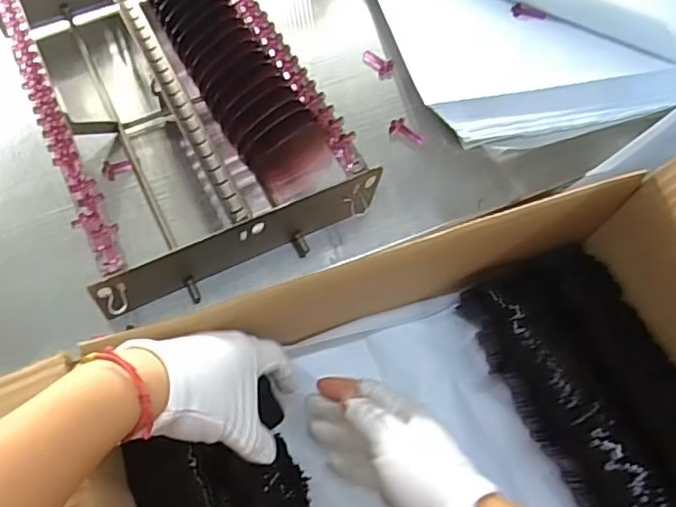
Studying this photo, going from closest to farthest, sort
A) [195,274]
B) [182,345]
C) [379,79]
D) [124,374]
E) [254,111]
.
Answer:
1. [124,374]
2. [182,345]
3. [254,111]
4. [195,274]
5. [379,79]

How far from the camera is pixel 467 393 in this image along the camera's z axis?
1.588 ft

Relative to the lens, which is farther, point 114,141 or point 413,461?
point 114,141

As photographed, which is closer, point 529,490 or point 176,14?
point 176,14

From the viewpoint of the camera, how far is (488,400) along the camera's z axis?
0.482 m

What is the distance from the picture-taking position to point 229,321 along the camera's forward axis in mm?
375

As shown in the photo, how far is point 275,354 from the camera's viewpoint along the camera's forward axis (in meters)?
0.394

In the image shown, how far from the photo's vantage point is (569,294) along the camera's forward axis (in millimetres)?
507

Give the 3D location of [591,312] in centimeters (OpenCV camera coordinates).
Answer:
(19.6, 4.7, 49.8)

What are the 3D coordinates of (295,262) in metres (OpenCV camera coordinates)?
(-0.033, 0.006, 0.432)

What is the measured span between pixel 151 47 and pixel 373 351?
30.0 centimetres

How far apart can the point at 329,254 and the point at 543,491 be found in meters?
0.233

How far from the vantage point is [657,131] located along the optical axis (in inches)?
18.85

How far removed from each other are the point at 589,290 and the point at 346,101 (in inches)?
9.85

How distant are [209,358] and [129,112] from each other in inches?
13.93

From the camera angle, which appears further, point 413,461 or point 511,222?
point 511,222

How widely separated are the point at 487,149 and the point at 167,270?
0.890 feet

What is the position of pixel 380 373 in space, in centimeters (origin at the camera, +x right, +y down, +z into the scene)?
(3.2, 9.7, 48.5)

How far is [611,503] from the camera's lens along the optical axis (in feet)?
1.417

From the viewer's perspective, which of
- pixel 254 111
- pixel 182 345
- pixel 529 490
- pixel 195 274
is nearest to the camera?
pixel 182 345

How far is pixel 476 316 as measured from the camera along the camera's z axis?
0.502 meters

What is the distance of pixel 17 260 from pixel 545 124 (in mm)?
431

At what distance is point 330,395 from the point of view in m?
0.419
